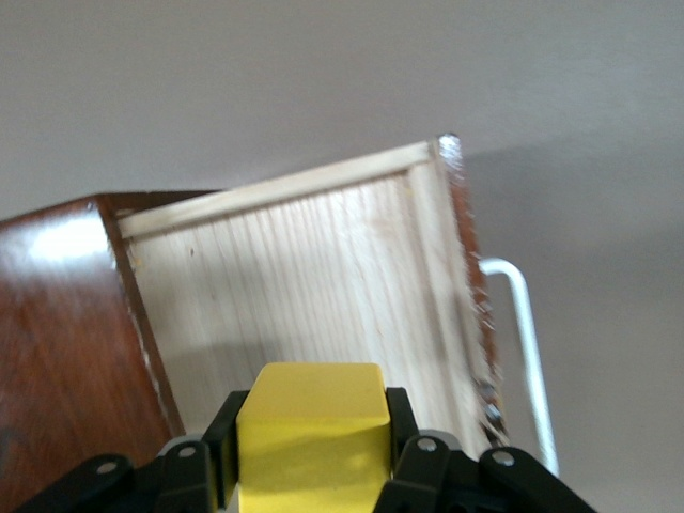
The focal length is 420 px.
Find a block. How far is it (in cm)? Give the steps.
Pixel: (309, 423)
Edge pixels: (236, 437), (393, 437)
Apparent span = 393 - 236 = 157 px
Actual span ≈ 4.9 cm
Distance from the camera = focal length · actual span / apparent span = 420 · 4.9 / 157 = 13.1 cm
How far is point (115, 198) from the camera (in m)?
0.235
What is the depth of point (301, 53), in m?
0.389
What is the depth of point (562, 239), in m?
0.384
